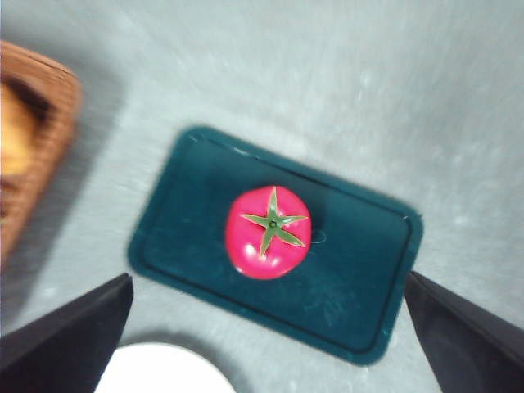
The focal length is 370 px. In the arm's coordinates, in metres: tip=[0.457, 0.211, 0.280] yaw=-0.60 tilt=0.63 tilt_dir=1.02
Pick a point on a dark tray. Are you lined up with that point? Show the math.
Dark tray: at (337, 303)
Spot straight below the gripper: (276, 290)
Gap right in the picture ≈ 0.060 m
Gap up in the picture ≈ -0.011 m
Picture right, in the arm's axes = (cos(yaw), sin(yaw)) = (cos(-0.60), sin(-0.60)) = (0.825, -0.565)
Picture up, in the arm's axes = (-sin(yaw), cos(yaw)) = (0.565, 0.825)
Move = gap right × picture right + gap up × picture up = 0.060 × (0.825, -0.565) + (-0.011) × (0.565, 0.825) = (0.043, -0.043) m
New position = tip + move = (0.457, 0.211) + (0.043, -0.043) = (0.500, 0.168) m
Length of the move = √(0.043² + (-0.043)²) = 0.061 m
Lined up (within 0.02 m)? 0.061 ≥ 0.02, so no
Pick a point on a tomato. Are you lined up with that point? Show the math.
Tomato: at (268, 227)
Spot straight below the gripper: (276, 290)
Gap right in the picture ≈ -0.006 m
Gap up in the picture ≈ 0.049 m
Picture right, in the arm's axes = (cos(yaw), sin(yaw)) = (cos(-0.60), sin(-0.60)) = (0.825, -0.565)
Picture up, in the arm's axes = (-sin(yaw), cos(yaw)) = (0.565, 0.825)
Move = gap right × picture right + gap up × picture up = -0.006 × (0.825, -0.565) + 0.049 × (0.565, 0.825) = (0.023, 0.044) m
New position = tip + move = (0.457, 0.211) + (0.023, 0.044) = (0.480, 0.255) m
Length of the move = √(0.023² + 0.044²) = 0.050 m
Lined up (within 0.02 m)? 0.050 ≥ 0.02, so no
